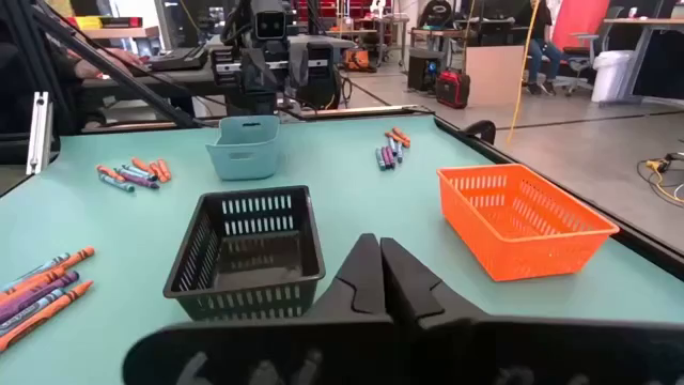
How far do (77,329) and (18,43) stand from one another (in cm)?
54.1

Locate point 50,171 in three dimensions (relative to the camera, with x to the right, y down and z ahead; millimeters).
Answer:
(-452, -37, 529)

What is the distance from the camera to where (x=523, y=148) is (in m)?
2.564

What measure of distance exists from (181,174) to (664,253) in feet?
1.942

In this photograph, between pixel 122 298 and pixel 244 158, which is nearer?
pixel 122 298

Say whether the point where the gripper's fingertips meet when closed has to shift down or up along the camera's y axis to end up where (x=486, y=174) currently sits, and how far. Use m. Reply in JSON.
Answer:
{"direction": "up", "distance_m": 0.044}

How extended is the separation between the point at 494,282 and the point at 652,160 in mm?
2823

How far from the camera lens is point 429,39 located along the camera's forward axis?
3.717 metres

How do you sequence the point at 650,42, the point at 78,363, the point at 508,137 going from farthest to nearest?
the point at 650,42 → the point at 508,137 → the point at 78,363

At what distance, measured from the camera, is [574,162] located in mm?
2338

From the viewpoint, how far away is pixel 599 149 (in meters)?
2.545

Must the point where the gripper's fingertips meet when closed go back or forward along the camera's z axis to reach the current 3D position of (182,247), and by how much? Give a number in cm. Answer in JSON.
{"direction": "forward", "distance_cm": 16.9}

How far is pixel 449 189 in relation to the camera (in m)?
0.383

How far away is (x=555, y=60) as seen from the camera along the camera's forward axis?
3.619m

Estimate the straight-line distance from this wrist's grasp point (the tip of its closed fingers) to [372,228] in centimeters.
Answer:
29.3

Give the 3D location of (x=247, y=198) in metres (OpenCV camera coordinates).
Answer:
(-0.105, 0.003, 0.368)

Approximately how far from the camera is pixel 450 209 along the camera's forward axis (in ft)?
1.291

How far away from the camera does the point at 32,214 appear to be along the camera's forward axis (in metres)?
0.419

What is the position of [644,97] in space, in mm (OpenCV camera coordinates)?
(3037, -1000, 3542)

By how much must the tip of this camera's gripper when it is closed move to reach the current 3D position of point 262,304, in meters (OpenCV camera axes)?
(-0.073, 0.061, 0.148)

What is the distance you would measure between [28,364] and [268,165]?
13.12 inches

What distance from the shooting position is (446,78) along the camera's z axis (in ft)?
11.873

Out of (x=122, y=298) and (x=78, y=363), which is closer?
(x=78, y=363)

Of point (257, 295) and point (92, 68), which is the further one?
point (92, 68)

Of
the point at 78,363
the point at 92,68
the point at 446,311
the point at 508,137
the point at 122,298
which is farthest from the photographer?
the point at 508,137

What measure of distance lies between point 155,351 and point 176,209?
1.448ft

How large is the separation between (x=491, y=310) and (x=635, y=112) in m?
4.282
